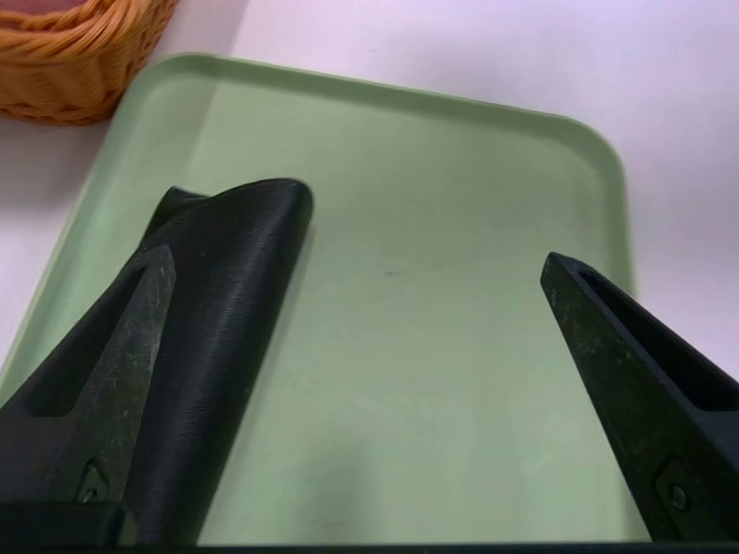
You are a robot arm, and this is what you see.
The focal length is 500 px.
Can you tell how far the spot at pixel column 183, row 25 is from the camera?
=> It's roughly 29.9 cm from the lens.
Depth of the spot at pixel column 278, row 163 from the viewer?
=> The spot at pixel column 278, row 163 sits about 26.2 cm away.
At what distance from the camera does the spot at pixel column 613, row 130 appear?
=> I'd estimate 30.5 cm.
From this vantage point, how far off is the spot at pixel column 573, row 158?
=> Close to 29.1 cm.
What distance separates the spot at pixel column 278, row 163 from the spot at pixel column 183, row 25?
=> 12.3 cm or so.
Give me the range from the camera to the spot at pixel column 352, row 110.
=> I'd say 28.4 cm.
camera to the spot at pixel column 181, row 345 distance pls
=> Roughly 17.5 cm.
